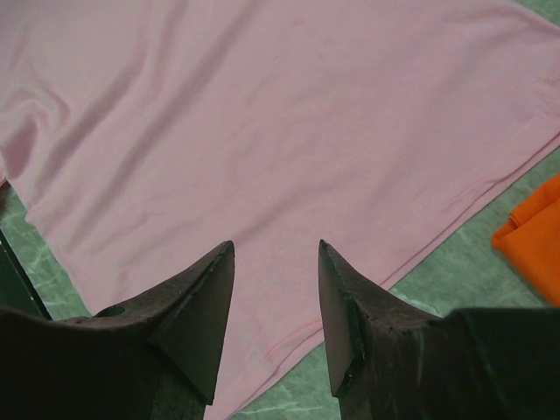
Using depth, how far is the spot at pixel (148, 128) from the spot at pixel (113, 204) in metres? Digits only.
0.086
Using depth, how far is the spot at pixel (281, 292) from the spot at pixel (311, 372) in metres? Digits only.
0.073
Using depth, how far is the spot at pixel (492, 157) from the spot at pixel (59, 150) in metres? Digits only.
0.424
